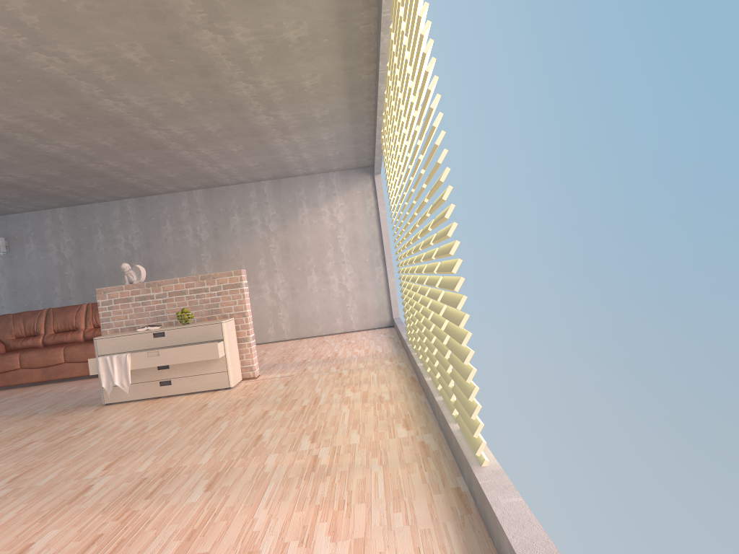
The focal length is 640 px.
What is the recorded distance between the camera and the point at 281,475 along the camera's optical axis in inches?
114

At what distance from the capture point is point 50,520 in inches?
106

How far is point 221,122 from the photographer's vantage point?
20.0 feet

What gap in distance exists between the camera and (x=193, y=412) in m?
4.80

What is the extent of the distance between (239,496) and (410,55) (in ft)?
6.47

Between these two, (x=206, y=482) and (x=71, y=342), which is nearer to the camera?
(x=206, y=482)

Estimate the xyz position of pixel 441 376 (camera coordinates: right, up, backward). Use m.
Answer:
(0.38, -0.52, -3.36)

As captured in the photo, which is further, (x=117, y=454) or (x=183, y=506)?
(x=117, y=454)

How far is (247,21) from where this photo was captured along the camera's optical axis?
388 cm

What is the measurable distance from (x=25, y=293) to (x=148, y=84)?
641 centimetres

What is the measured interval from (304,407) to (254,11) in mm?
2560

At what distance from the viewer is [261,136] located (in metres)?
6.88

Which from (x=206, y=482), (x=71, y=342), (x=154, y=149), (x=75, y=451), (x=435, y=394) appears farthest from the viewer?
(x=71, y=342)

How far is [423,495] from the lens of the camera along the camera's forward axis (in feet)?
7.94

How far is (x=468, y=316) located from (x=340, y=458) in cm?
121

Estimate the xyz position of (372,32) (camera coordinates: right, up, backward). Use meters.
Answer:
(0.02, 1.65, -4.32)

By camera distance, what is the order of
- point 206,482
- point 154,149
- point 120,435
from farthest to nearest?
1. point 154,149
2. point 120,435
3. point 206,482

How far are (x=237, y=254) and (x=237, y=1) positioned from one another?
642 centimetres

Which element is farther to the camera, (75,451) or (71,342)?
(71,342)

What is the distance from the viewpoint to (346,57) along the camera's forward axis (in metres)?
4.74

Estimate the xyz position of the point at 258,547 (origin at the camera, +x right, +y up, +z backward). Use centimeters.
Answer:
(-37, -90, -214)

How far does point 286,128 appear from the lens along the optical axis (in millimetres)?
6675

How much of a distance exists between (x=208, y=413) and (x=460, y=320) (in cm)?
294
